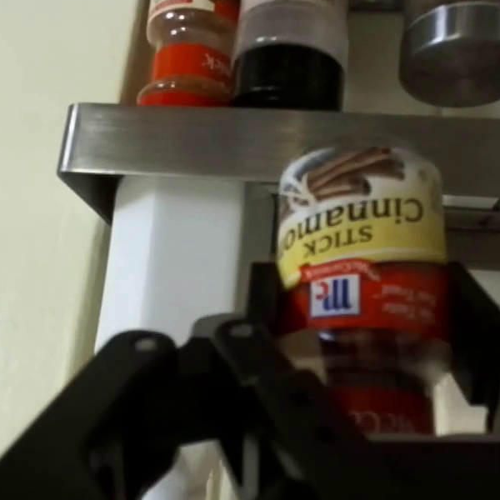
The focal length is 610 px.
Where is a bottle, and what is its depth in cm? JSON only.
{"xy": [292, 40], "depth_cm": 21.8}
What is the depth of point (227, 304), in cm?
19.9
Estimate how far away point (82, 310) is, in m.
0.24
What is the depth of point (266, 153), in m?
0.19
